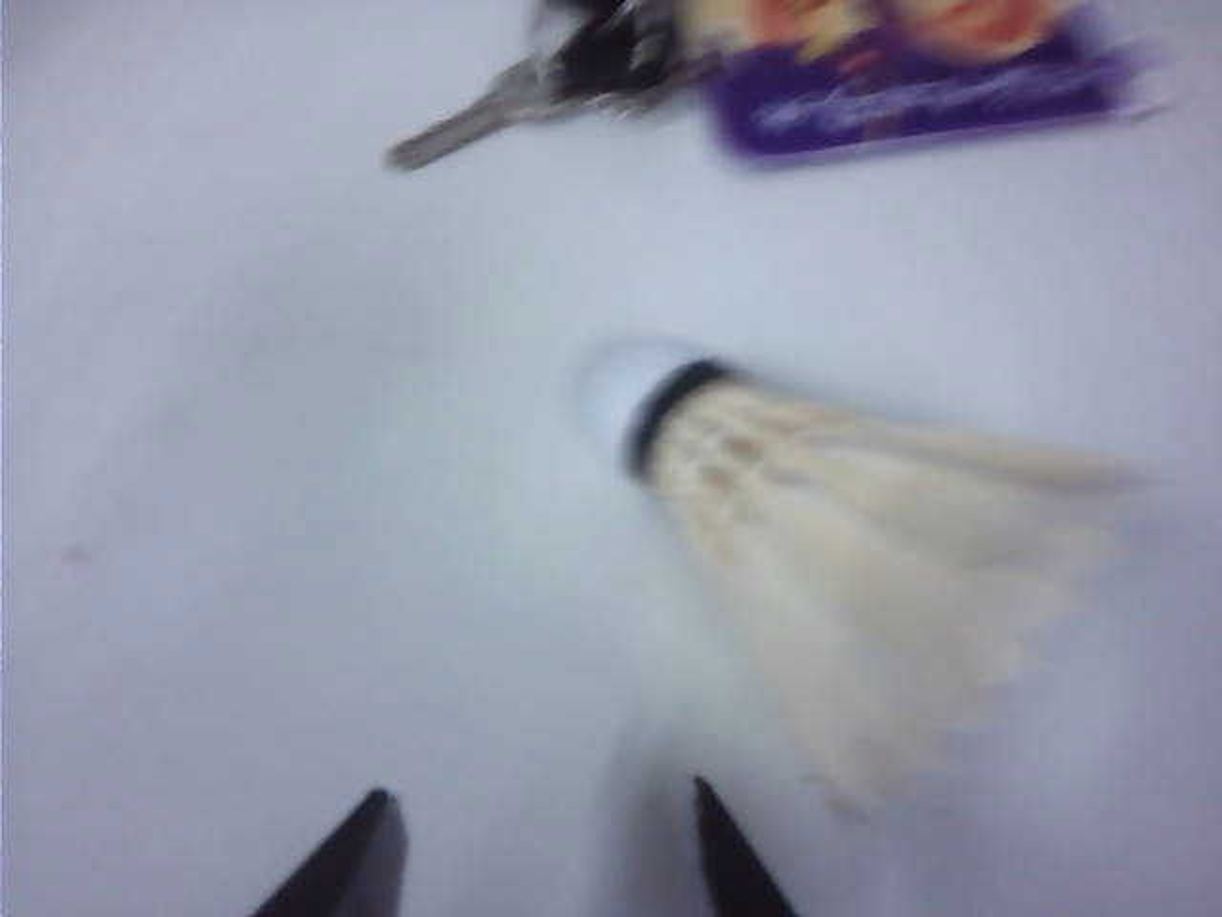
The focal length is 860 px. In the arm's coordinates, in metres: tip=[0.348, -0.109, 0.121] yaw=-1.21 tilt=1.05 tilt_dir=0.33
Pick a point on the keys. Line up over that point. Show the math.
Keys: at (518, 86)
Where the gripper would land: (548, 861)
Gap right in the picture: about -0.017 m
Gap up in the picture: about 0.167 m
Picture right, in the arm's axes = (cos(yaw), sin(yaw)) = (cos(-1.21), sin(-1.21)) = (0.353, -0.936)
Picture up, in the arm's axes = (-sin(yaw), cos(yaw)) = (0.936, 0.353)
Move = gap right * picture right + gap up * picture up = -0.017 * (0.353, -0.936) + 0.167 * (0.936, 0.353) = (0.150, 0.075) m
Target = tip + move = (0.348, -0.109) + (0.150, 0.075) = (0.498, -0.034) m
Length of the move = sqrt(0.150^2 + 0.075^2) = 0.168 m
Lined up to begin with (within 0.02 m)? 0.168 >= 0.02, so no
